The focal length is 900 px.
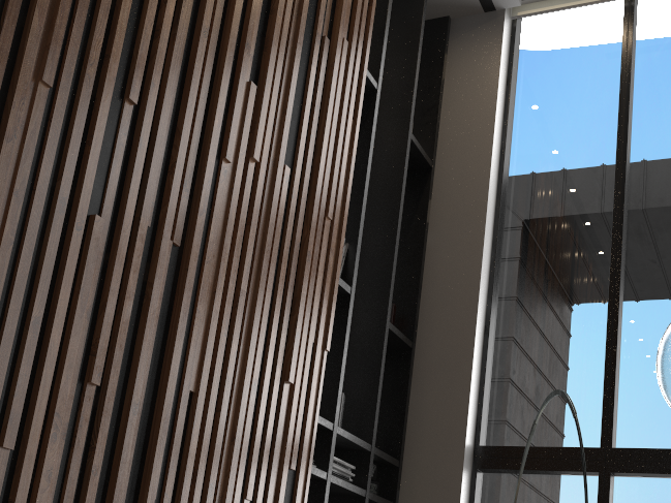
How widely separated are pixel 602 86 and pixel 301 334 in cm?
339

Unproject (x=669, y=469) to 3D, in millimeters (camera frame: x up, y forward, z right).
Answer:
(-1276, 5138, 1980)

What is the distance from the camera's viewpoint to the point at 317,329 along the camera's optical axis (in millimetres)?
4564

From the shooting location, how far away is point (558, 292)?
6.06 metres

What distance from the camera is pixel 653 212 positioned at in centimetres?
600

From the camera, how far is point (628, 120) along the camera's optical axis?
247 inches

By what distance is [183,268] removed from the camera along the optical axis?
3.63m

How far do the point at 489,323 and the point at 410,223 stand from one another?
924mm

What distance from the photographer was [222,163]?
3.95 m

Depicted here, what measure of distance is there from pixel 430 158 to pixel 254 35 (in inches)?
102

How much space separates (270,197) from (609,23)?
367 centimetres

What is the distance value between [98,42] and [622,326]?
3790mm

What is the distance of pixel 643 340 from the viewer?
5660 millimetres

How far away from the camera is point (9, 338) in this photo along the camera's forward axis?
2.83 meters

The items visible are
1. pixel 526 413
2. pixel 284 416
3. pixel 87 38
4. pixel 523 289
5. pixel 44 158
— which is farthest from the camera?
pixel 523 289

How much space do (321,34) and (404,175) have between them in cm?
150

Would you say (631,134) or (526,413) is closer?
(526,413)

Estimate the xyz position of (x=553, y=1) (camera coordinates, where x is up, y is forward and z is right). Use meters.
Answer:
(1.79, 6.91, 1.59)

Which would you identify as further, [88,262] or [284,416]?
[284,416]

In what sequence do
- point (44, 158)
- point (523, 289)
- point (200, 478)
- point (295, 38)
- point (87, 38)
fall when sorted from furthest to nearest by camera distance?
1. point (523, 289)
2. point (295, 38)
3. point (200, 478)
4. point (87, 38)
5. point (44, 158)

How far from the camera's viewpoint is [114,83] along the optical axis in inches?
133

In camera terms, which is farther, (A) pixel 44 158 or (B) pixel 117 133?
(B) pixel 117 133

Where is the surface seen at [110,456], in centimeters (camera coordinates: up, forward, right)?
(-72, 317, -80)
